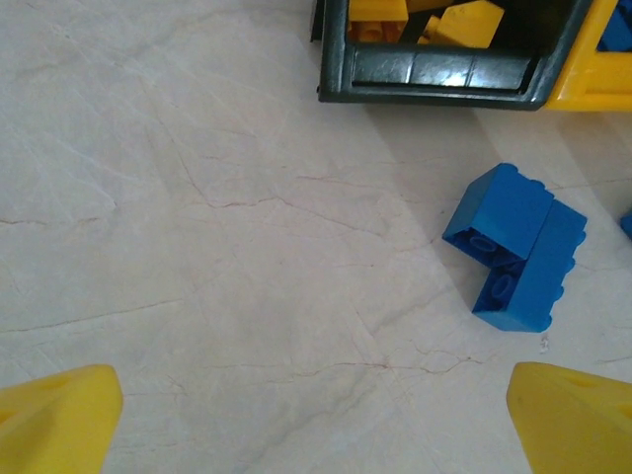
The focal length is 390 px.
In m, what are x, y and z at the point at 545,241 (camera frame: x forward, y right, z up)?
(0.185, 0.113, -0.001)

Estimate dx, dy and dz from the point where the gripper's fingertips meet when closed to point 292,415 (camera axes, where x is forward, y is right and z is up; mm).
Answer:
(93, -9, -50)

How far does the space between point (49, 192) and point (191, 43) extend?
0.365 ft

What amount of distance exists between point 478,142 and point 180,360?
0.202 meters

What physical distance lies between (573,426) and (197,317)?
0.158 m

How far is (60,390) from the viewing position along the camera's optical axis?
0.247 ft

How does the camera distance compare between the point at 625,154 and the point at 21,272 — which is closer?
the point at 21,272

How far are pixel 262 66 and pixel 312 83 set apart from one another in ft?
0.100

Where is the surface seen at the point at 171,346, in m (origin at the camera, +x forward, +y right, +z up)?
(0.186, -0.067, -0.052)

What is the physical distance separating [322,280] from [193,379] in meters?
0.079

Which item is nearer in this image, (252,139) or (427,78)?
(427,78)

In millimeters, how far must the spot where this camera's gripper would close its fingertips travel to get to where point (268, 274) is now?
109

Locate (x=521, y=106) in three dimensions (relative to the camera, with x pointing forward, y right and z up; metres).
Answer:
(0.200, 0.110, 0.069)

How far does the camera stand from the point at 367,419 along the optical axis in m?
0.189

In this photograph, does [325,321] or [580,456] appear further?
[325,321]

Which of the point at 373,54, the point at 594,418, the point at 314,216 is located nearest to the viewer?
the point at 594,418

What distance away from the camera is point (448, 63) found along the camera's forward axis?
7.38 inches

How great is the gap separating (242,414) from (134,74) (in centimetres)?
18.8

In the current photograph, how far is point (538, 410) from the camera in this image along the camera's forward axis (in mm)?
82

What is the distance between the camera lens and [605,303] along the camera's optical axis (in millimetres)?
215

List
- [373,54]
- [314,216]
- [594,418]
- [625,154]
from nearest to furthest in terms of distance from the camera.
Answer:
[594,418]
[373,54]
[314,216]
[625,154]

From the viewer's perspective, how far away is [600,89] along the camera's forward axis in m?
0.198

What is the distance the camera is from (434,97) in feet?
0.636

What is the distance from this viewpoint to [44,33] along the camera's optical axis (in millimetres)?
211

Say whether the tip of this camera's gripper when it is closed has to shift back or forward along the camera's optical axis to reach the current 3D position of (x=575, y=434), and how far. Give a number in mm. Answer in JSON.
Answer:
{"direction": "back", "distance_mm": 21}

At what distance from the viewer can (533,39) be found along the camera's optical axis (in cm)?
19.2

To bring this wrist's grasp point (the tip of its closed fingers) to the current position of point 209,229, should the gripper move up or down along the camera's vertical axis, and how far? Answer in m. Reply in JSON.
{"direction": "up", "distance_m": 0.040}
